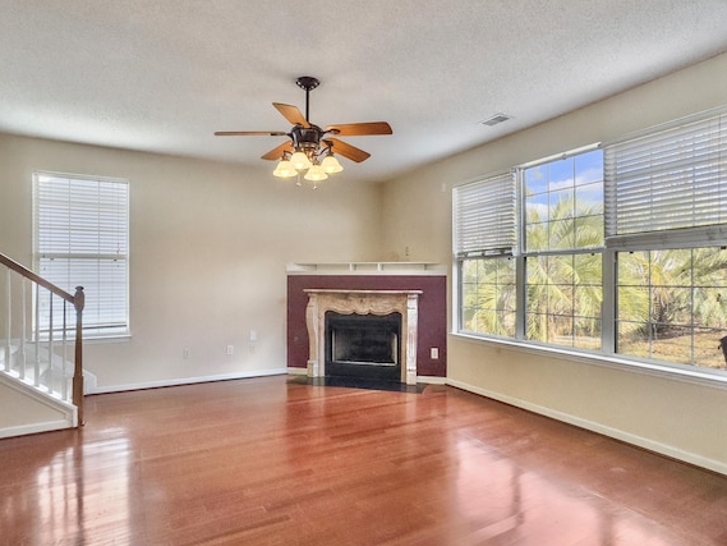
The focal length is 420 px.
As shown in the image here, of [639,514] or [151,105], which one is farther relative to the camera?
[151,105]

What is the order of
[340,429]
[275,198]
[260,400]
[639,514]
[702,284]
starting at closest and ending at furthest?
[639,514], [702,284], [340,429], [260,400], [275,198]

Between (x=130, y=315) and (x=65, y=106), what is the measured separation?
230cm

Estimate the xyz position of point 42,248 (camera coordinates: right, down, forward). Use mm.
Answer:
(-3448, -257, 4518)

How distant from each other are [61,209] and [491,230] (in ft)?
15.6

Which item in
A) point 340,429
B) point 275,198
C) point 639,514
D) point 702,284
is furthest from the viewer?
point 275,198

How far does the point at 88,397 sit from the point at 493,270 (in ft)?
15.5

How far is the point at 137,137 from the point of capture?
445cm

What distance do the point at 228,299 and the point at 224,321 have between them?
0.29m

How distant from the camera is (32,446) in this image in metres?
3.20

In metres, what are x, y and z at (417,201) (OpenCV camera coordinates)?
(0.75, -0.99, 5.81)

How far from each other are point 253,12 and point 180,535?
9.17 feet

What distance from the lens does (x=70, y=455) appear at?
3044 mm

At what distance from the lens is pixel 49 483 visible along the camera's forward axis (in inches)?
103

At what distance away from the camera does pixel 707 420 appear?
2828 mm

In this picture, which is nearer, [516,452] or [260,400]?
[516,452]

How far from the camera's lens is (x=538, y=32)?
256cm

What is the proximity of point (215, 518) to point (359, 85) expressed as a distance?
3039 mm

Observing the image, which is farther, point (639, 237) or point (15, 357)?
point (15, 357)

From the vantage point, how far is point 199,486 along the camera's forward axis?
8.46 ft

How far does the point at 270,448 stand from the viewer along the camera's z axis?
319 centimetres

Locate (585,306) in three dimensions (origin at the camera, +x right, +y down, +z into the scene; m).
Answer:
(2.00, 0.30, 3.74)

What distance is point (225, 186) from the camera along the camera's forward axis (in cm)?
547
